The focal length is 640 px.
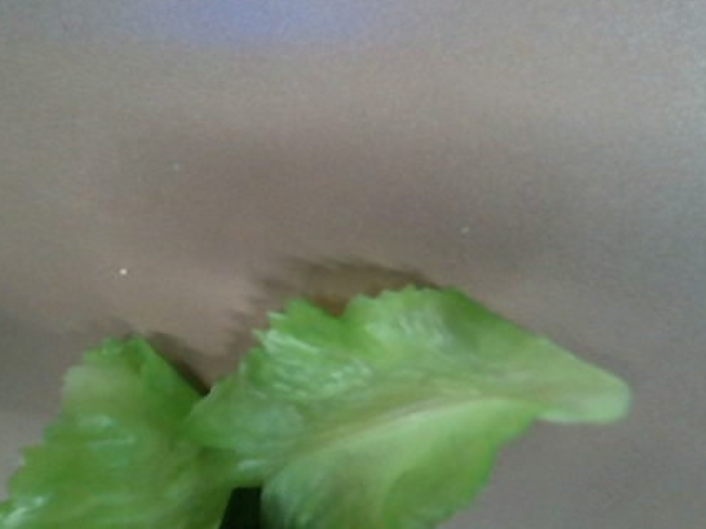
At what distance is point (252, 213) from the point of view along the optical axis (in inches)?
5.35

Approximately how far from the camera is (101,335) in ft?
0.480

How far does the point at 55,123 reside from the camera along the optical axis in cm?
13.0

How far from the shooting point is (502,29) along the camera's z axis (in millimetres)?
124

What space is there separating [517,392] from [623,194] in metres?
0.047

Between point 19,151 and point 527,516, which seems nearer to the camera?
point 19,151

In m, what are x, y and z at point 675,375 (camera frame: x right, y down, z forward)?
(0.075, 0.026, 0.150)

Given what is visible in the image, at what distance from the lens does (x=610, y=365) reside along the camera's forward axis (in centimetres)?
14.9

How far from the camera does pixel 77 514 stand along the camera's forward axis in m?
0.136

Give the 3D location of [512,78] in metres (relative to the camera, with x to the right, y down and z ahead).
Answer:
(0.031, -0.036, 0.127)

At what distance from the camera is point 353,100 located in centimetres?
12.8

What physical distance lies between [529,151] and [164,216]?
0.077m

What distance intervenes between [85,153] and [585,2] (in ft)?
0.335

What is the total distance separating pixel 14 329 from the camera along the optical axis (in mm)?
146

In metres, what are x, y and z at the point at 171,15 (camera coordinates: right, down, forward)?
(-0.035, -0.047, 0.123)

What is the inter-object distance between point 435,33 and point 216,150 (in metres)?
0.048

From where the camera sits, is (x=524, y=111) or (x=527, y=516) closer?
(x=524, y=111)

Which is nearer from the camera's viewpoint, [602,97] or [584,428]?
[602,97]

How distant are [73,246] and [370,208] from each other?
6.5 cm

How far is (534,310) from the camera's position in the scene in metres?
0.144

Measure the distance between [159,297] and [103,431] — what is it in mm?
33
